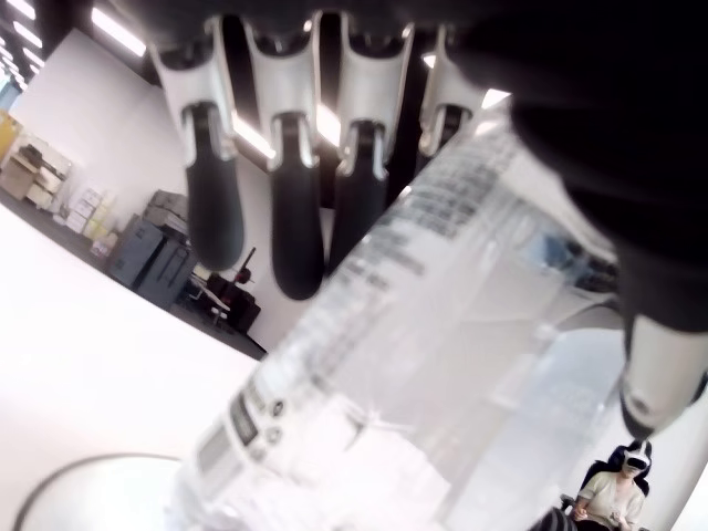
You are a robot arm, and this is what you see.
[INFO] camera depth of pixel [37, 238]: 46 centimeters.
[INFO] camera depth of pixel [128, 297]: 54 centimeters.
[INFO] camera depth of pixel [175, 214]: 370 centimeters.
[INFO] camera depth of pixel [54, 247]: 49 centimeters.
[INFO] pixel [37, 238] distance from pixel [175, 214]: 344 centimeters.
